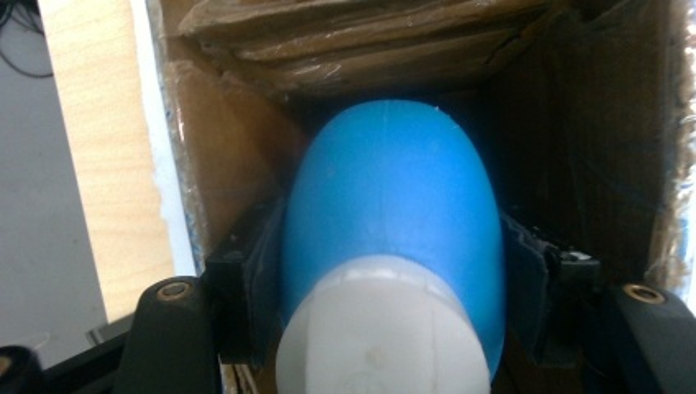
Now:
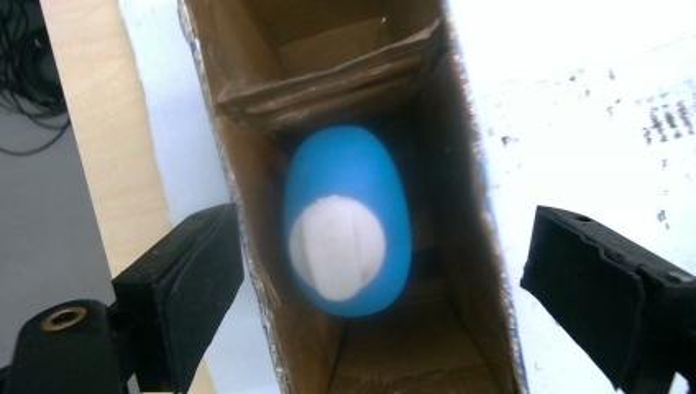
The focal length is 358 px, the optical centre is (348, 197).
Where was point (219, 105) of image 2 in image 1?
[179, 40]
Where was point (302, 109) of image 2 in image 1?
[333, 62]
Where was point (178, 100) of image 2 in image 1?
hidden
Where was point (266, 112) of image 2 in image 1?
[275, 61]
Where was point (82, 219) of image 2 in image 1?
hidden
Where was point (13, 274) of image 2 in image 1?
[27, 200]
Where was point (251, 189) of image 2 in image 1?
[230, 195]
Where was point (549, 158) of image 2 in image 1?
hidden
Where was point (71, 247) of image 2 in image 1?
hidden
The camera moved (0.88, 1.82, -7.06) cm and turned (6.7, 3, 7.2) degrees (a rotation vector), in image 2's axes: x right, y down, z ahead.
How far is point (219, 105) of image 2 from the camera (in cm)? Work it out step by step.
Same point in image 1: (179, 40)
Lens distortion: small
Corrected for the turn = (179, 40) rotated by (-6.7, -3, -7.2) degrees = (147, 107)
Shift in x = 147 - 219 = -72 px
Pixels from centre = 147 - 348 = -201 px
Depth = (focal length × move right - pixels from centre × move ahead) / shift = (358 × 0.88 - (-201) × (-7.06)) / (-72) = (315.04 - 1419.06) / (-72) = -1104.02 / (-72) = 15.3 cm
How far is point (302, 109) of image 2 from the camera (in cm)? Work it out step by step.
Same point in image 1: (333, 62)
Lens distortion: small
Corrected for the turn = (333, 62) rotated by (-6.7, -3, -7.2) degrees = (301, 111)
Shift in y = 111 - 109 = 2 px, too small to triangulate
Estimated depth ≈ 20.3 cm
